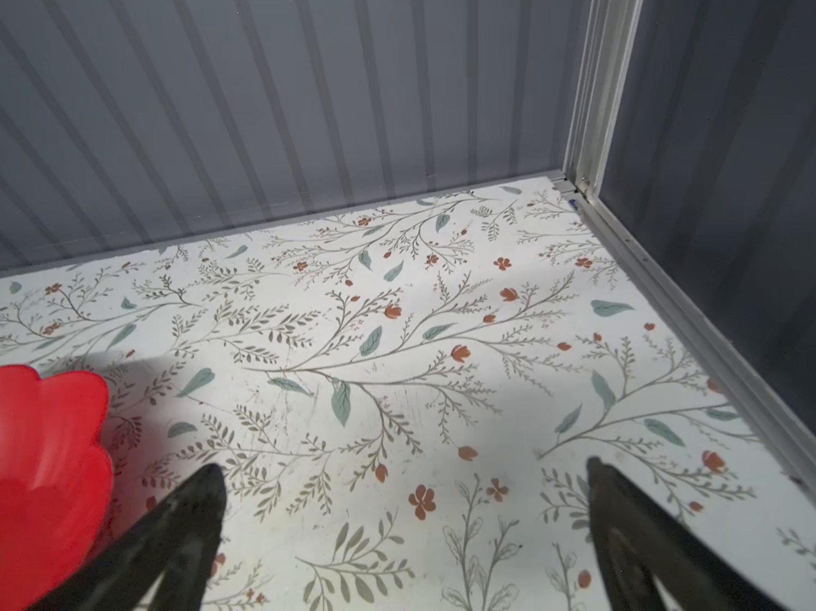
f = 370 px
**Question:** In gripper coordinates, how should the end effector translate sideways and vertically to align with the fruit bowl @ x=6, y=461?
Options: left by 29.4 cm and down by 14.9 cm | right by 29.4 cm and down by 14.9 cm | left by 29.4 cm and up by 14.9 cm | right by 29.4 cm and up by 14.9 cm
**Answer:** left by 29.4 cm and down by 14.9 cm

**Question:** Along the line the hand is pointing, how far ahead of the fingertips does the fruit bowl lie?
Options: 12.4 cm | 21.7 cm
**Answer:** 12.4 cm

